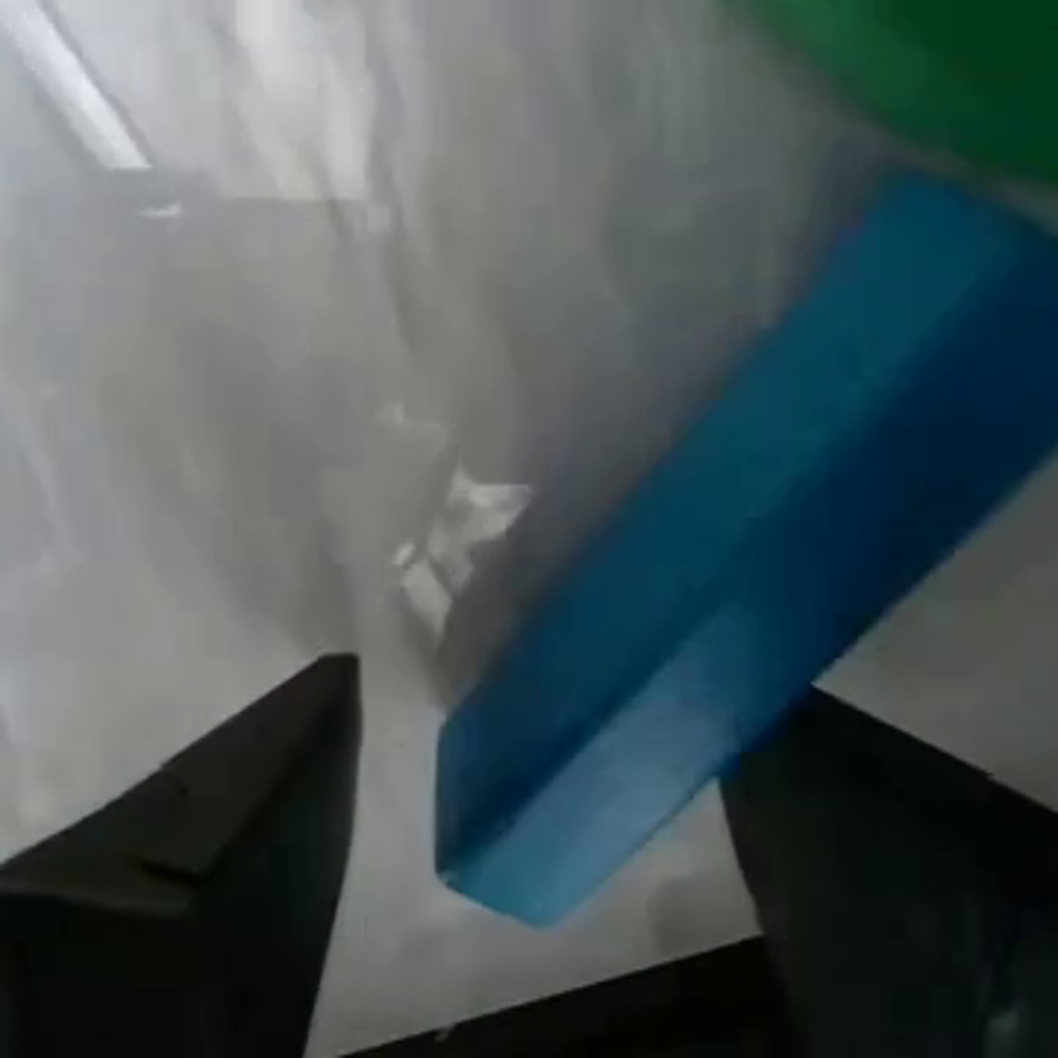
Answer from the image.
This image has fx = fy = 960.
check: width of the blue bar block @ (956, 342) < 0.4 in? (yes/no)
No

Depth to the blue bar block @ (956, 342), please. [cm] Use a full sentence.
Relative to the camera, the blue bar block @ (956, 342) sits at a depth of 6.8 cm.

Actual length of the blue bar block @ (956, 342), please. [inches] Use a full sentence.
The longest side of the blue bar block @ (956, 342) is approximately 3.0 in.

